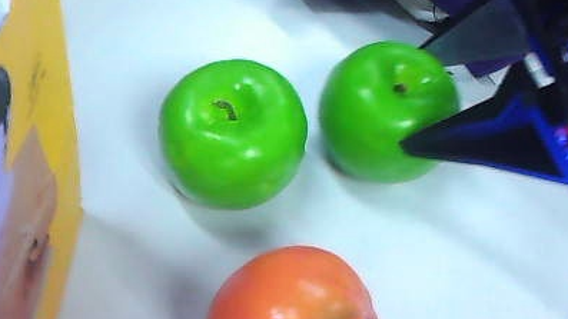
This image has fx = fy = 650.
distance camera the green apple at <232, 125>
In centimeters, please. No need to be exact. The range from the camera to the green apple at <232, 125> is 32 centimeters.
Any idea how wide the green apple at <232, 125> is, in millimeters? The estimated width of the green apple at <232, 125> is 74 millimeters.
